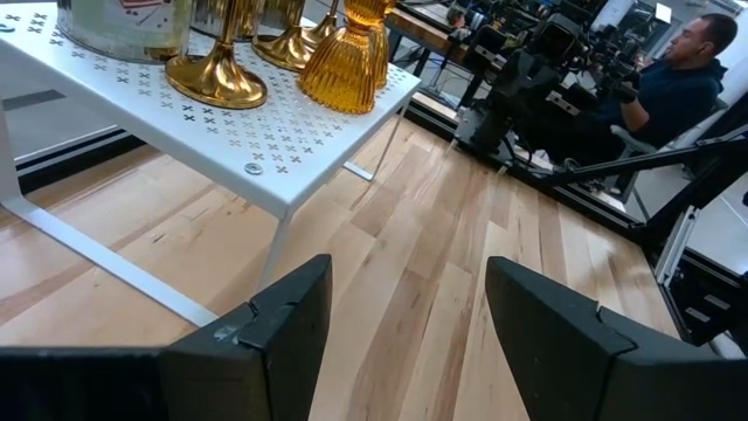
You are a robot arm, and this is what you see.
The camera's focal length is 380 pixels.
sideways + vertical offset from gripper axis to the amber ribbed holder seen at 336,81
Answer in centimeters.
left 4.3 centimeters, up 5.2 centimeters
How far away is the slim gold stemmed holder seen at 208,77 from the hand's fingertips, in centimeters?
approximately 21.7 centimeters
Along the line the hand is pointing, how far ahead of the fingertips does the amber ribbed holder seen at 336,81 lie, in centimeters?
approximately 22.3 centimeters
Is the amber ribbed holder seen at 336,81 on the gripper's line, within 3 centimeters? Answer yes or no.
no
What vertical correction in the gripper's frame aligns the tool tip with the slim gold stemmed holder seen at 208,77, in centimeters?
up 5.5 centimeters
